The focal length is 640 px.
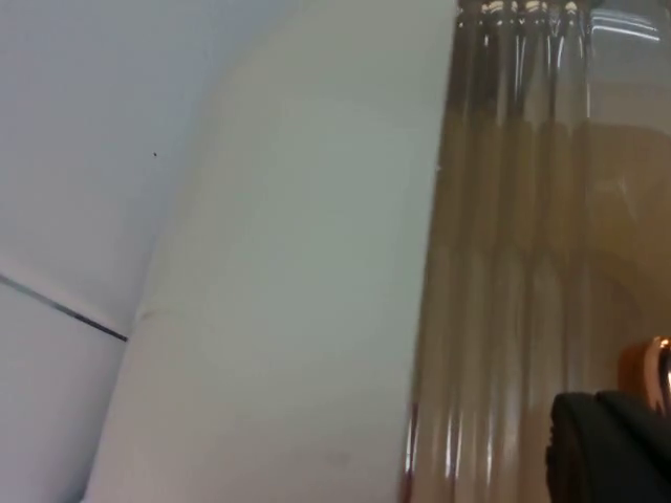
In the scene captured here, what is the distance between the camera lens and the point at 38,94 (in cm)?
33.8

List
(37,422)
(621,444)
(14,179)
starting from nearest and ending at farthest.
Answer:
(621,444)
(14,179)
(37,422)

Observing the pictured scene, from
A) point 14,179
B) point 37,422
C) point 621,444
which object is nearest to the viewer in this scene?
point 621,444

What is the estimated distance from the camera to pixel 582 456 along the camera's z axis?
0.10m

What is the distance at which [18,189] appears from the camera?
346 mm

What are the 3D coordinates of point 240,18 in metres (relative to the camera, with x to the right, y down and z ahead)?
(-0.072, -0.178, 0.471)

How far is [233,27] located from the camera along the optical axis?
46.5 cm

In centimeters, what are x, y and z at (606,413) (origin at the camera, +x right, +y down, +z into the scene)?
(4.4, 2.5, 10.8)

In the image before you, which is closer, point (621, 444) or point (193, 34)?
point (621, 444)

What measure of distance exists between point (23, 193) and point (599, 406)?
326 millimetres

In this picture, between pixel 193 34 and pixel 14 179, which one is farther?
pixel 193 34

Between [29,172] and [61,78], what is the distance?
53 mm

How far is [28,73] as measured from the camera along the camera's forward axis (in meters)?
0.33

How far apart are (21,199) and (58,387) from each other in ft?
0.42

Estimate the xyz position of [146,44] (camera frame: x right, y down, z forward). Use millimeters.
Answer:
(-118, -133, 395)

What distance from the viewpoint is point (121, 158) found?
1.333 ft

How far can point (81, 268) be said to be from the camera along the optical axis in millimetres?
402

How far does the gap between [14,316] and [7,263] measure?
0.03m

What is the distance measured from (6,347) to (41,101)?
0.14 m

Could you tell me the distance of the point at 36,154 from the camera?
0.35 m

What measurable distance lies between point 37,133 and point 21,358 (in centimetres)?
13.0

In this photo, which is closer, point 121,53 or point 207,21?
point 121,53

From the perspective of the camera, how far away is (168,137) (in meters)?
0.44
